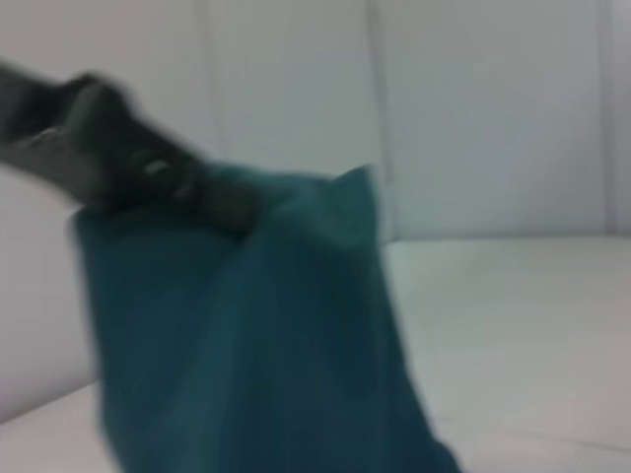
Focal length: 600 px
From where the camera is, is the surface at 462,412 the more distant one compared to the surface at 443,330? Write 1 for yes and 0 for no. 0
From where the camera is, is the surface at 24,64 the more distant one compared to the surface at 382,181? Write 1 for yes and 0 for no. 0
From where the camera is, is the surface at 503,377 the more distant one compared to the surface at 369,45? Write 1 for yes and 0 for no. 0
Determine the distance from the surface at 396,233 to the surface at 462,412. Measure in cm. 72.0
Depth to the surface at 396,233, please. Measure in cm. 116.6
In the actual world, the surface at 24,64 is how far from the surface at 369,45 (cm)? 63.3
